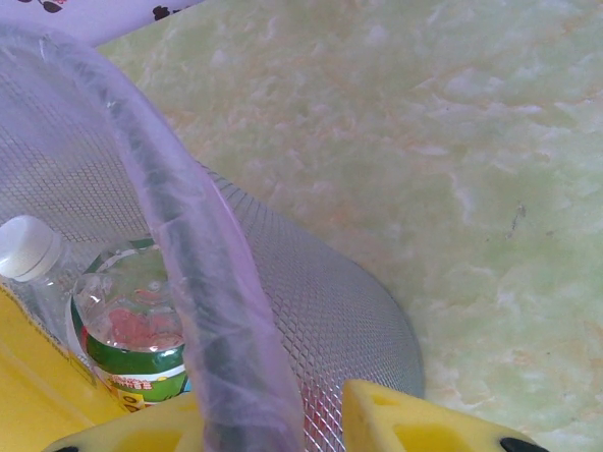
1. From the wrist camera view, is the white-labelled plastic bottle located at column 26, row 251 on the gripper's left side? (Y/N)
Y.
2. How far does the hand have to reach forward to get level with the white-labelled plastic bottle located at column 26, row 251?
About 4.2 inches.
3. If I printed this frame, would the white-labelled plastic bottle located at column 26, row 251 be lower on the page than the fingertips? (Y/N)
N.
